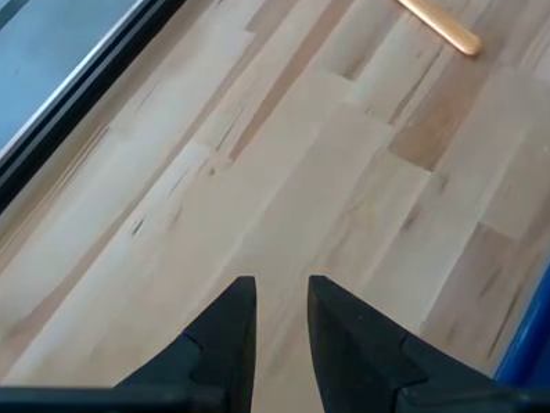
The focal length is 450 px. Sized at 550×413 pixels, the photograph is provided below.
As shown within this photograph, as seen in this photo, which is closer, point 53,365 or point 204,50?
point 53,365

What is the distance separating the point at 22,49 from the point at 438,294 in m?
1.735

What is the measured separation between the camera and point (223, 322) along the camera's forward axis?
78 mm

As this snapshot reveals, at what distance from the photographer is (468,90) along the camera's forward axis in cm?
37.4

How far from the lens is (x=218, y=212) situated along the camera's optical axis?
0.345 meters

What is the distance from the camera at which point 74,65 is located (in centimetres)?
151.2

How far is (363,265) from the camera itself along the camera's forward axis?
32.3cm

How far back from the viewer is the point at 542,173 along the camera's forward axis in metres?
0.342

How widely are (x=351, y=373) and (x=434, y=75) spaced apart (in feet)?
1.166

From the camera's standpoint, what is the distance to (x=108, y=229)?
1.129 feet

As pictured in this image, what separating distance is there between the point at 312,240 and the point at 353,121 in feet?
0.351

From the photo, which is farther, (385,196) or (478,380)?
(385,196)

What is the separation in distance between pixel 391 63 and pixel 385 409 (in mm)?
369

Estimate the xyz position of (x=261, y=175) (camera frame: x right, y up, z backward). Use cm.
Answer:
(-1.1, 2.4, -35.5)

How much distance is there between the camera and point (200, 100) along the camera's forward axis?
38.6 centimetres

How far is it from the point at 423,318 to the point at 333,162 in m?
0.132

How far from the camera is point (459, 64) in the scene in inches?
15.13

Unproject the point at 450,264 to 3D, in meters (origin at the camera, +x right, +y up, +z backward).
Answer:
(0.122, -0.040, -0.320)

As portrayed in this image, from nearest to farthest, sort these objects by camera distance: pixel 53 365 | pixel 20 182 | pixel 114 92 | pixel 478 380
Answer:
pixel 478 380
pixel 53 365
pixel 20 182
pixel 114 92

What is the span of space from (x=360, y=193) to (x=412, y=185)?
0.039m

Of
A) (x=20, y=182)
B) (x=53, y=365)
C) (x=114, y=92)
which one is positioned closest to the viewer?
(x=53, y=365)

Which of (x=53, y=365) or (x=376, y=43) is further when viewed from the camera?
(x=376, y=43)

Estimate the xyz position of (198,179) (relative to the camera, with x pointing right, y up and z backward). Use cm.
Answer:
(-6.1, 2.1, -35.7)
